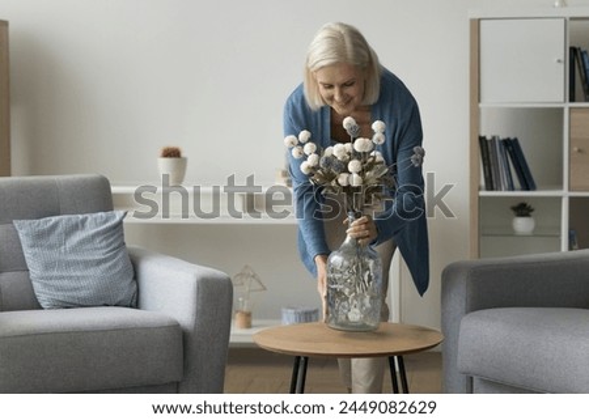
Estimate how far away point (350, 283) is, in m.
3.09
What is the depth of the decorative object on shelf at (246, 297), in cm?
535.9
